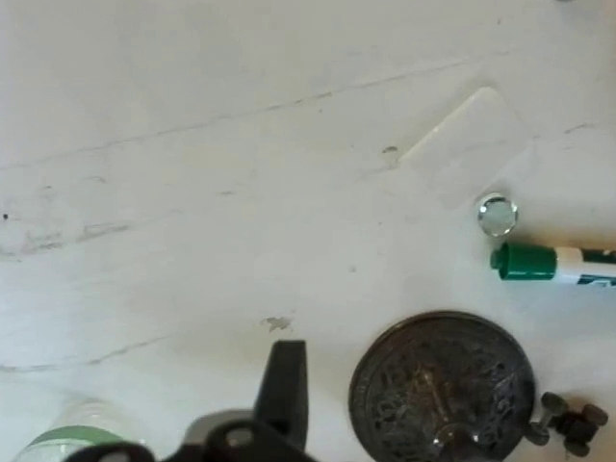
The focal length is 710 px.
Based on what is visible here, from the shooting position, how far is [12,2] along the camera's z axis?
0.305 meters

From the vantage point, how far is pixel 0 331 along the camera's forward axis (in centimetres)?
34.5

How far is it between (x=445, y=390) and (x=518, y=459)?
0.231ft

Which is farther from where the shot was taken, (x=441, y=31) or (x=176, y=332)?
(x=176, y=332)

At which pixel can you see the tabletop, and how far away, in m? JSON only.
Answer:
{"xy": [180, 47], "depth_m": 0.307}

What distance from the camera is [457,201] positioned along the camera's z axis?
1.048 ft

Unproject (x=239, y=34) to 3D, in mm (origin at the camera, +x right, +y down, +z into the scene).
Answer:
(-28, -82, 304)

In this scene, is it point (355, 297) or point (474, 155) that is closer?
point (474, 155)

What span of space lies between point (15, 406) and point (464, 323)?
22.3 centimetres

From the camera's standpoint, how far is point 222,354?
0.345m

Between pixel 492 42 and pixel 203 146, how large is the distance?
13.2 centimetres

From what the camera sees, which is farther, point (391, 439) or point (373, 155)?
point (391, 439)

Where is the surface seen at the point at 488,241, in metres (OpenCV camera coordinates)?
(0.084, 0.005, 0.324)

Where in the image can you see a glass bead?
(496, 214)

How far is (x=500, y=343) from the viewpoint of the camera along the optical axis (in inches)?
13.14

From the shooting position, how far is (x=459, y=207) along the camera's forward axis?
320 millimetres

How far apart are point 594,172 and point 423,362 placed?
0.389ft

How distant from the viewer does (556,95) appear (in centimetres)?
30.5

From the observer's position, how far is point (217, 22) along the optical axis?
0.994 feet
